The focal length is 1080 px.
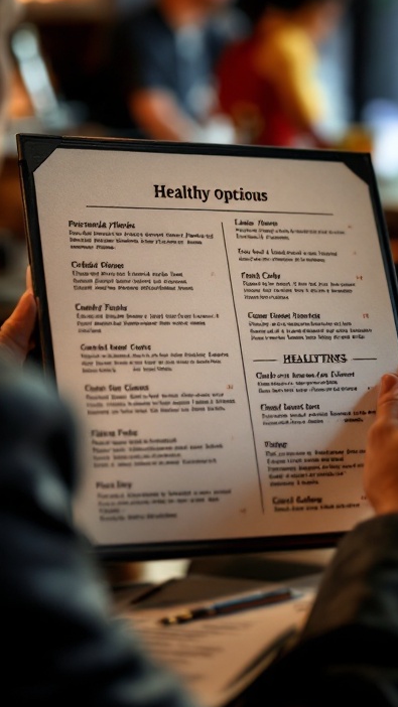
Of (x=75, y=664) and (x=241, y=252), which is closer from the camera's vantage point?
(x=75, y=664)

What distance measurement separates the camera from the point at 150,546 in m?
0.90

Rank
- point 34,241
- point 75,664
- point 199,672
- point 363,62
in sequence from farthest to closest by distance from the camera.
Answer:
point 363,62 > point 34,241 > point 199,672 > point 75,664

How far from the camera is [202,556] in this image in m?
0.92

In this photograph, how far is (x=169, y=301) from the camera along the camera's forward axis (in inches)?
38.2

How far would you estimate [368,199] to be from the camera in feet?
3.54

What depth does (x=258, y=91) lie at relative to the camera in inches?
174

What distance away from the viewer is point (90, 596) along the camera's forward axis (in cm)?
51

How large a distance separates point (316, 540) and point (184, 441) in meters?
0.15

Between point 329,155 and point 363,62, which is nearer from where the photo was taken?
point 329,155

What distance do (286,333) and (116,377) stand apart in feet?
0.56

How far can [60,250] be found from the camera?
37.5 inches

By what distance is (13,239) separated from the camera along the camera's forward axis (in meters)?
3.42

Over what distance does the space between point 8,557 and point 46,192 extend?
0.54 m

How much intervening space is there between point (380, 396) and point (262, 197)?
0.74ft

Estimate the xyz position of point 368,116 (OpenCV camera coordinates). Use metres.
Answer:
(1.12, -1.57, 7.24)

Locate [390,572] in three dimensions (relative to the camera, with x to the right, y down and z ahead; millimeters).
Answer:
(118, 135, 663)

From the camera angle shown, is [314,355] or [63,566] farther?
[314,355]

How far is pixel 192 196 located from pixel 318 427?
0.25 metres

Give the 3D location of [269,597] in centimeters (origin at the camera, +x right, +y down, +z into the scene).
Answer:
(6, 21, 91)

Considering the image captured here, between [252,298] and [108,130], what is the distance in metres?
4.57

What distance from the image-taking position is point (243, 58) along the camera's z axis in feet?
14.8

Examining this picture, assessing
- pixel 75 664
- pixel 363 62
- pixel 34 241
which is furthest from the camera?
pixel 363 62
